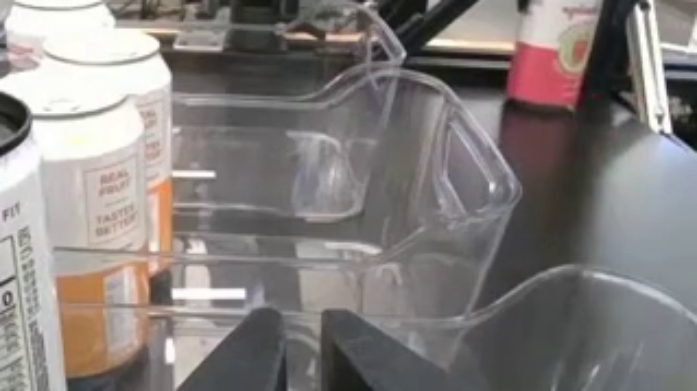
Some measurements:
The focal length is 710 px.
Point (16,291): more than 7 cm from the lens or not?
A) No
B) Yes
B)
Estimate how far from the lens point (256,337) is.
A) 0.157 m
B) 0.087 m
B)
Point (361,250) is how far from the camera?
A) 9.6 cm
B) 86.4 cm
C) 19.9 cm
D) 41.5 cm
D)
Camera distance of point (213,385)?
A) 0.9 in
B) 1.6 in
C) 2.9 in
C)
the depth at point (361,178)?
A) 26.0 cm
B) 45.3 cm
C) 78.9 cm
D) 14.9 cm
B)
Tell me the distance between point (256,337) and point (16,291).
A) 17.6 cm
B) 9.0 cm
B)
